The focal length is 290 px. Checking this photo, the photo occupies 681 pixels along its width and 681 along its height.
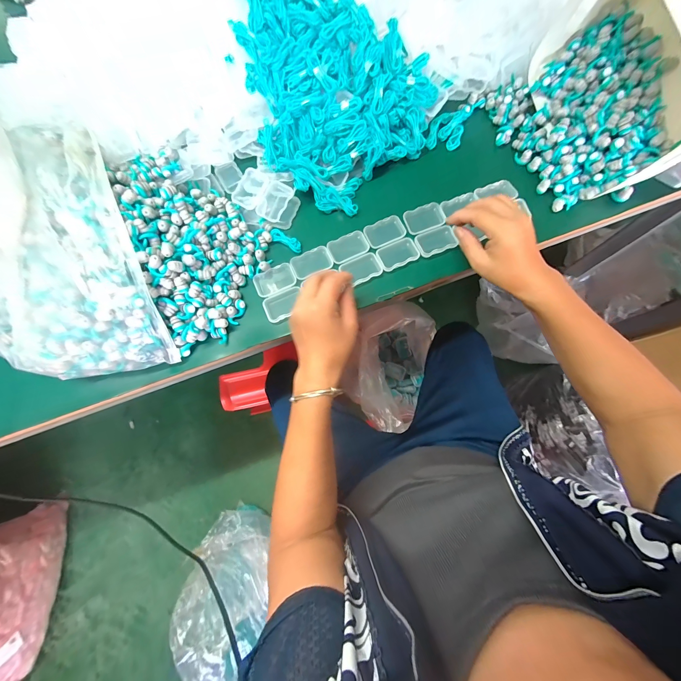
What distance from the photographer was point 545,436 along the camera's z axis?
80.8 cm

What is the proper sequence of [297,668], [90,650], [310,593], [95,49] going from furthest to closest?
[90,650] → [95,49] → [310,593] → [297,668]

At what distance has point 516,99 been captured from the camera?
0.462 meters

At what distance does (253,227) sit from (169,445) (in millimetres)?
982

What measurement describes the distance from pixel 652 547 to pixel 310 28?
64.2 cm

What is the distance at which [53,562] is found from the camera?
0.896 metres

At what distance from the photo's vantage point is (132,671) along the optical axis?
901 mm

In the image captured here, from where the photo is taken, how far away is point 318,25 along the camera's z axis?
389 millimetres

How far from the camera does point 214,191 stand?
0.433m

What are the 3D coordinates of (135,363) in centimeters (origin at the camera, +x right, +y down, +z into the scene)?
(-24.8, 2.8, 34.9)

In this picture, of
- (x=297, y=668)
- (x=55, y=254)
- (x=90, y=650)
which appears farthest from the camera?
(x=90, y=650)

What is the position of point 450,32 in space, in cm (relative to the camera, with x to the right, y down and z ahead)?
(17.6, -49.1, 46.2)

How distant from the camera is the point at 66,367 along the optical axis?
337mm

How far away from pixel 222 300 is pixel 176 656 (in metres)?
0.862

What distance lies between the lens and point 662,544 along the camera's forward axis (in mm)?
189

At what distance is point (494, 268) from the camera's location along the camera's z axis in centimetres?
32.7

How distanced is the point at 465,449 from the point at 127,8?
974mm

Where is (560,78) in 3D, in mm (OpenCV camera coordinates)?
(318, -378, 418)

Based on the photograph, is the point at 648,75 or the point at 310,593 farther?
the point at 648,75

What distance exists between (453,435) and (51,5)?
3.293 feet

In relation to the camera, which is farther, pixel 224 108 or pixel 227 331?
pixel 224 108

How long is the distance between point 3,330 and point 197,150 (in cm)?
34.8

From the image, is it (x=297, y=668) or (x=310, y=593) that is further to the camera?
(x=310, y=593)
